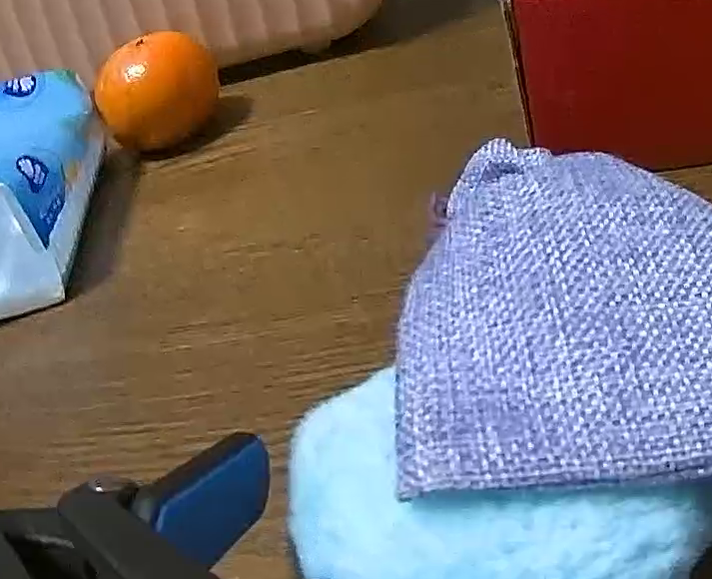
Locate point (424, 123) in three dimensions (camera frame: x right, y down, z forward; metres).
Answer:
(0.028, -0.071, 0.313)

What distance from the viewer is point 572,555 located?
0.10 metres

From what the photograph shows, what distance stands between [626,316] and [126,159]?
0.30 metres

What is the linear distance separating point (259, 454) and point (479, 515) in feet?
0.16

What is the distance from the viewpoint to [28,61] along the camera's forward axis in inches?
15.83

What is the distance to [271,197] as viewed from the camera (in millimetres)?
296

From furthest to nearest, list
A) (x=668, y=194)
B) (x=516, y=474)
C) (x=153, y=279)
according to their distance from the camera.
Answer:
1. (x=153, y=279)
2. (x=668, y=194)
3. (x=516, y=474)

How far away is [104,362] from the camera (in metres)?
0.24

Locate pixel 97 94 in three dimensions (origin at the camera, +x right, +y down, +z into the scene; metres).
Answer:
(-0.131, -0.093, 0.348)

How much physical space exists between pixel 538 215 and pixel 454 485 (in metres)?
0.07

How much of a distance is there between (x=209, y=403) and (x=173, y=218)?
0.12 metres

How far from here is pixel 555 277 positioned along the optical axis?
0.13m

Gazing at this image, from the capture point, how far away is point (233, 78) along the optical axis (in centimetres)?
42.0

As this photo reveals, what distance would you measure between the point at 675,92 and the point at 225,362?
16.5cm

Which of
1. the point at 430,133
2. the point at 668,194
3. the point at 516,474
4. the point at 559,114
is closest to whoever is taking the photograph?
the point at 516,474

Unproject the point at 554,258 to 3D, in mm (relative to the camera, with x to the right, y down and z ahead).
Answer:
(37, -6, 138)

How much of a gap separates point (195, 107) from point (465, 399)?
274 mm

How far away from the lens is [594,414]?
0.11 meters

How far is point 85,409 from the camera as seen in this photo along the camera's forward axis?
22.3 cm

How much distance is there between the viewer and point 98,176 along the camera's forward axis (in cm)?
35.2

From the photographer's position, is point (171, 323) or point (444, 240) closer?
point (444, 240)

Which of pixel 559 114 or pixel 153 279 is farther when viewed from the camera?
pixel 153 279

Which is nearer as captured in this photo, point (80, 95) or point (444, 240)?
point (444, 240)
